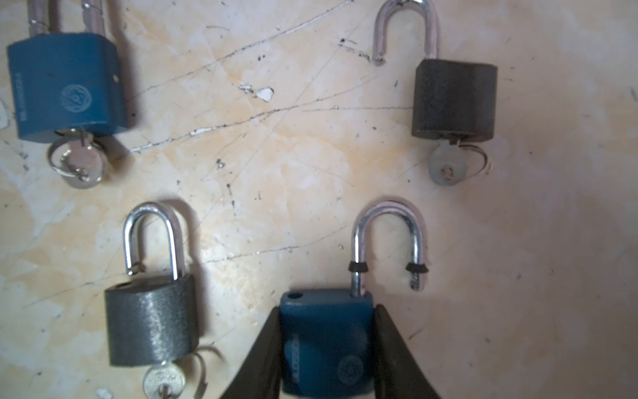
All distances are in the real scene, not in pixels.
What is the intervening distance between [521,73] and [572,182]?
0.171ft

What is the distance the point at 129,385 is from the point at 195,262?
0.058 metres

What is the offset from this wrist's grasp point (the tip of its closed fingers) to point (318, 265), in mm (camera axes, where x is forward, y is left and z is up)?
(5, 1, 21)

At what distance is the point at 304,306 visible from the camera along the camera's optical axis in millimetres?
82

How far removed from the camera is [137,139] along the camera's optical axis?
99 mm

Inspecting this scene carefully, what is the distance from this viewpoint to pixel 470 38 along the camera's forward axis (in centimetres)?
10.2

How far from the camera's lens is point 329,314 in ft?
0.266

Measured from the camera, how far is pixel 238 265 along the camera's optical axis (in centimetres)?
9.9

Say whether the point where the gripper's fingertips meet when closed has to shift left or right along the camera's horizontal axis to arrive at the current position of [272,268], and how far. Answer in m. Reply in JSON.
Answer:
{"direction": "left", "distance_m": 0.021}

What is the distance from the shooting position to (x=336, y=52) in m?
0.101

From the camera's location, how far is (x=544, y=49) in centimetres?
10.3

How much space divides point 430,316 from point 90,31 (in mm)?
182

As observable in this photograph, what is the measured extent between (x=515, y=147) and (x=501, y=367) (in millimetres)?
93

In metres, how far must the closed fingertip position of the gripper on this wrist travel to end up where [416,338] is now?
0.044

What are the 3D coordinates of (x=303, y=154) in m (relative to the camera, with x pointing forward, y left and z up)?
(0.100, 0.009, 0.017)

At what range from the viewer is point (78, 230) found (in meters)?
0.098

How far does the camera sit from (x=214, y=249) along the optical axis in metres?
0.099

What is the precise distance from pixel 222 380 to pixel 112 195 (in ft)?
0.298

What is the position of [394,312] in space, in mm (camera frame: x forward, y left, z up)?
(100, -32, -49)

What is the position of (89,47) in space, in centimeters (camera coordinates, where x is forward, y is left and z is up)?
(8.7, 9.1, 5.4)

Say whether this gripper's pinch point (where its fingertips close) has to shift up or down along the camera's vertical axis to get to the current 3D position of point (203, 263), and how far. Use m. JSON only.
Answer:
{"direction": "up", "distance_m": 0.022}
